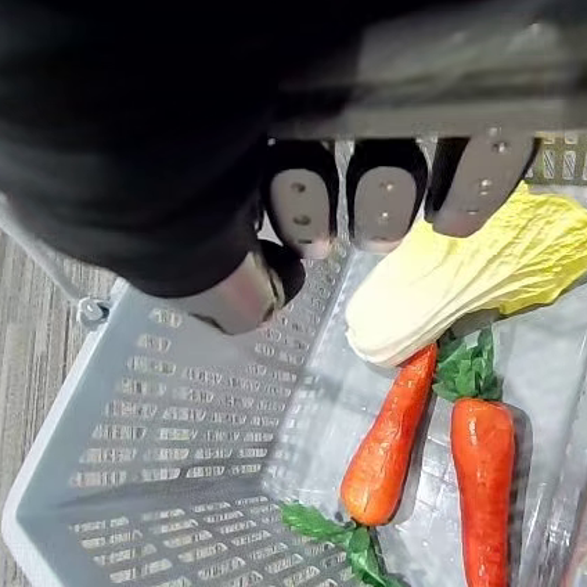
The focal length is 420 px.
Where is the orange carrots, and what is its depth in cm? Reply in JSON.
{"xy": [392, 428], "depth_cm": 30.3}
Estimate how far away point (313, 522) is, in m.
0.29
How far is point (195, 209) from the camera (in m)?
0.07
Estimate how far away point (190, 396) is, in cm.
29.0
